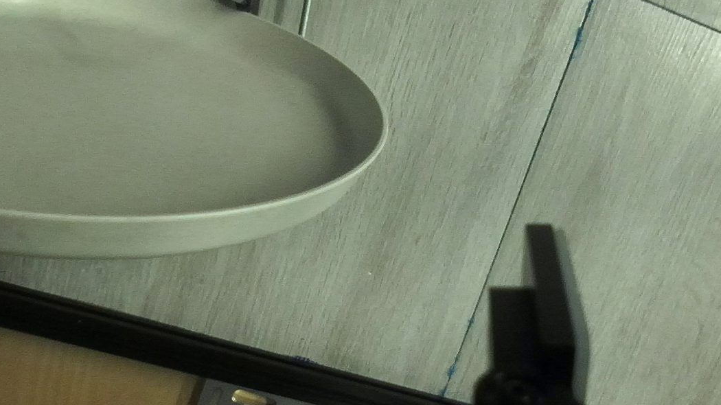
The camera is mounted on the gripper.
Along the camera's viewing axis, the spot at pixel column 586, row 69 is 47 cm out.
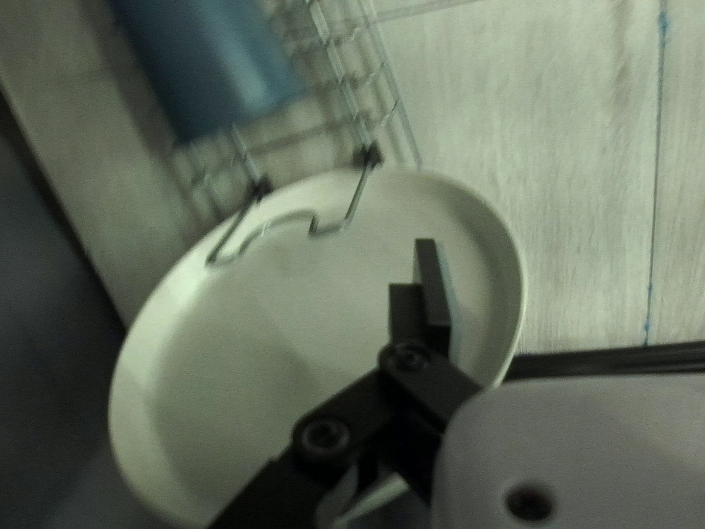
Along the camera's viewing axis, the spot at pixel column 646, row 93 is 34 cm out.
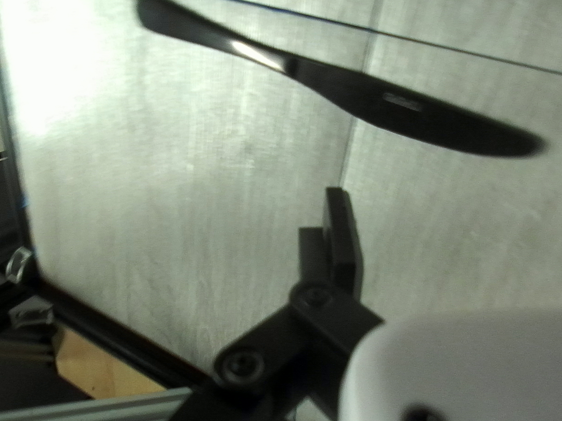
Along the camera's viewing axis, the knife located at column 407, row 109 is 23 cm out.
